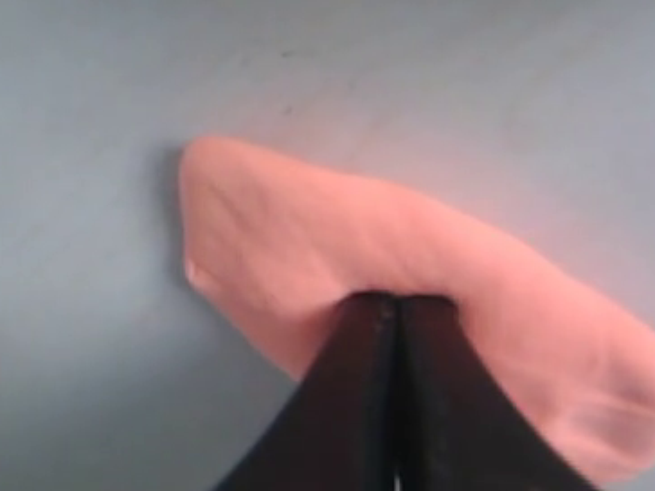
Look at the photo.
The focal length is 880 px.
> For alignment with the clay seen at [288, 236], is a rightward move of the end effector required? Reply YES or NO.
NO.
